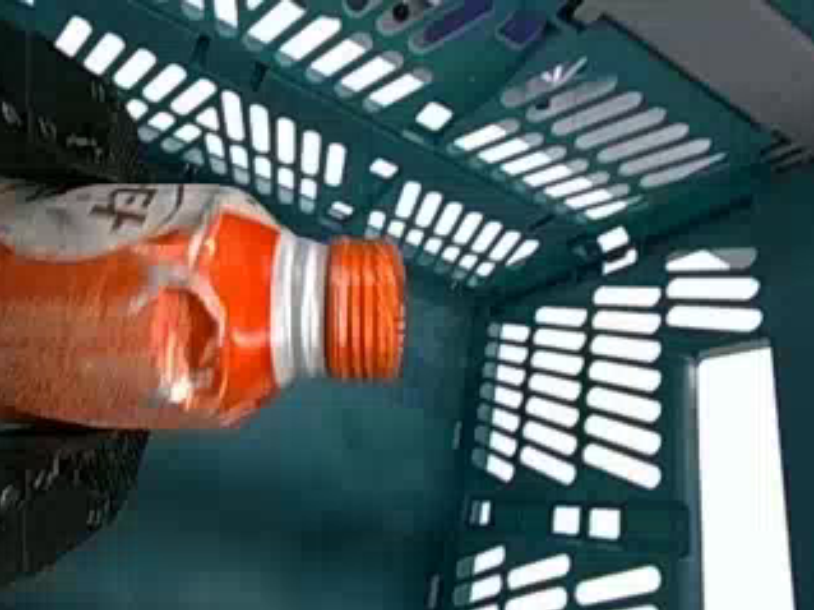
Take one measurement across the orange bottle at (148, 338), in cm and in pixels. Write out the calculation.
Actual size ≈ 6.2 cm
Endpoints: (148, 187), (148, 427)
Size in pixels = 427 − 187 = 240 px
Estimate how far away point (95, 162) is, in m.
0.152
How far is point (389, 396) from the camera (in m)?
0.340
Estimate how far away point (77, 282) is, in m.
0.134
